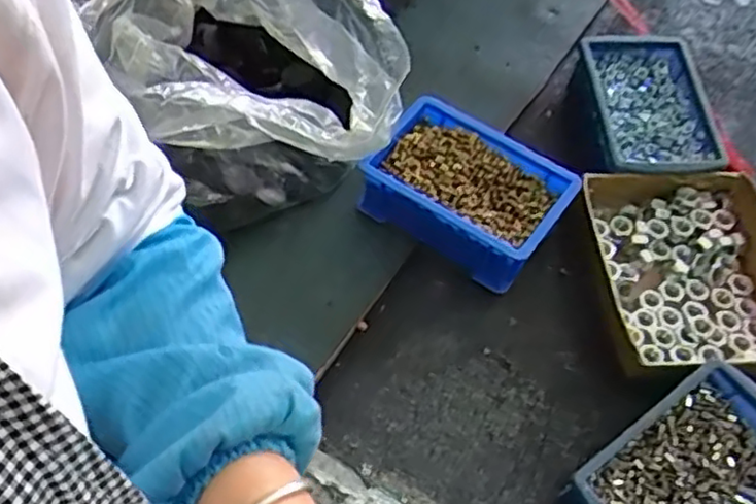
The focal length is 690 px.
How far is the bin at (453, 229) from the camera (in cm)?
53.3
